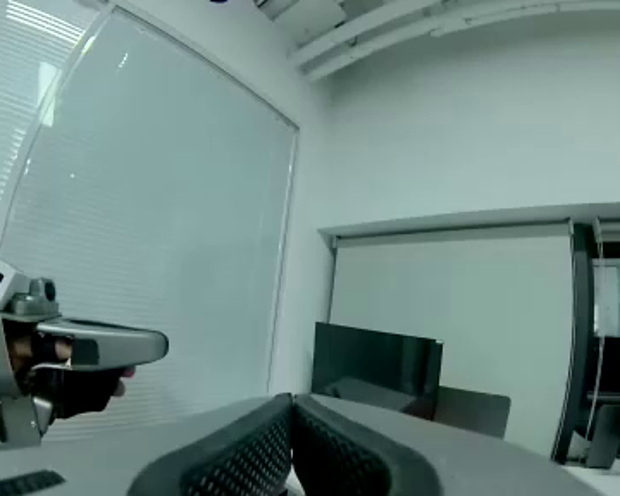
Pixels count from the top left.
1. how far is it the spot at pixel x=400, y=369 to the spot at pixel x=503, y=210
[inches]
Estimated: 34.0 in.
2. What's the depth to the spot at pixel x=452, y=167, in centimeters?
Around 125.9 cm.
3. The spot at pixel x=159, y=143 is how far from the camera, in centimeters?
Roughly 96.0 cm from the viewpoint.
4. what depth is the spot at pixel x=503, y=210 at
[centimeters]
Estimated at 107.4 cm.
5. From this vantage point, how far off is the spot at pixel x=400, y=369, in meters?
I'd say 0.986 m.
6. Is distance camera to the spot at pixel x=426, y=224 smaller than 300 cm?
Yes
